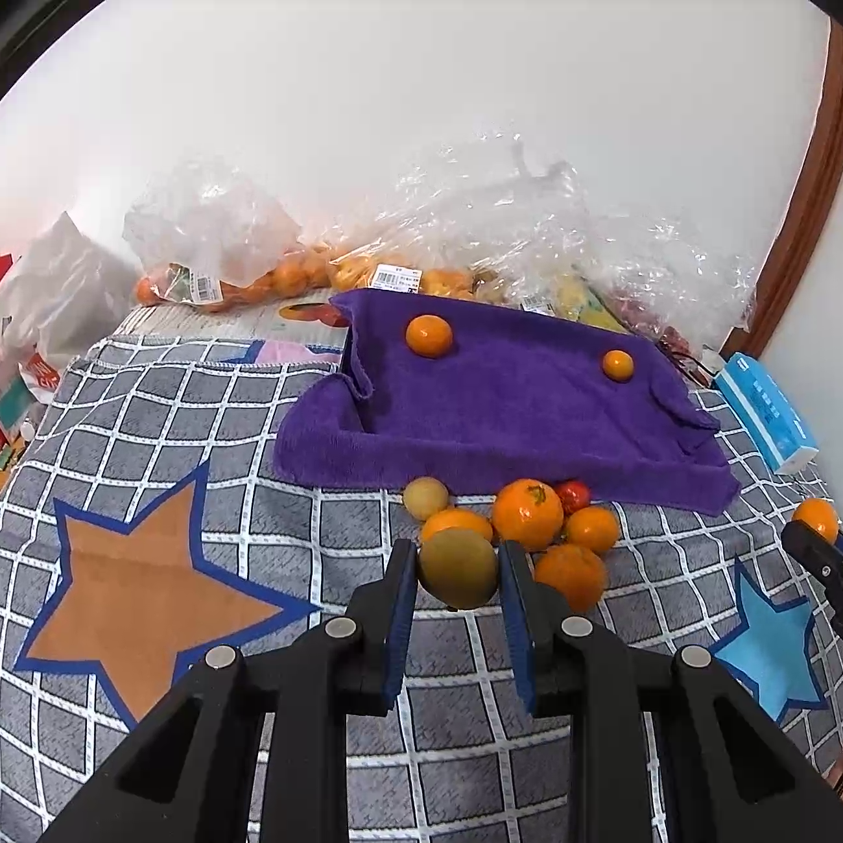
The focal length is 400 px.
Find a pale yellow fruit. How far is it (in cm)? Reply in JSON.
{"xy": [426, 497], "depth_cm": 22.7}
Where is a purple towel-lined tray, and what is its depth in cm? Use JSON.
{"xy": [528, 415], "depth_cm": 32.7}
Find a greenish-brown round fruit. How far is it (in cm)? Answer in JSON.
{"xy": [457, 568], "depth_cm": 11.0}
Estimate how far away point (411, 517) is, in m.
0.237
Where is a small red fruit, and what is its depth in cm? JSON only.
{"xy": [573, 496], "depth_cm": 25.4}
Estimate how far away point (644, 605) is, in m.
0.226
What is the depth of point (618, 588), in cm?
23.3
